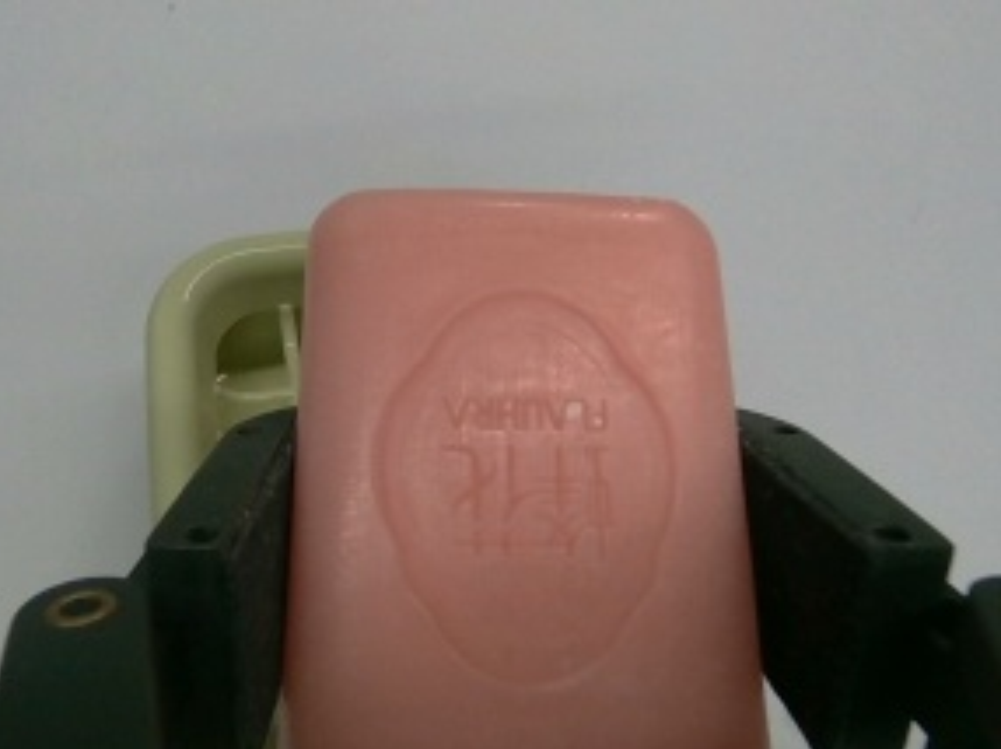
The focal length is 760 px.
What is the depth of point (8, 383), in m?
0.164
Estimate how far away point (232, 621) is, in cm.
6.5
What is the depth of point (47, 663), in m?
0.058
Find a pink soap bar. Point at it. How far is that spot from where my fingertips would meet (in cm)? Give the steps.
Where the fingertips would meet: pixel (496, 463), depth ≈ 11.2 cm
Pink soap bar: pixel (523, 673), depth ≈ 6.7 cm
Forward = object depth - fingertip depth = 6.7 - 11.2 = -4.5 cm
Right of the fingertips ≈ -0.2 cm
Down from the fingertips ≈ 1.6 cm
Total distance = √(forward² + right² + down²) = √((-4.5)² + (-0.2)² + 1.6²) = 4.8 cm
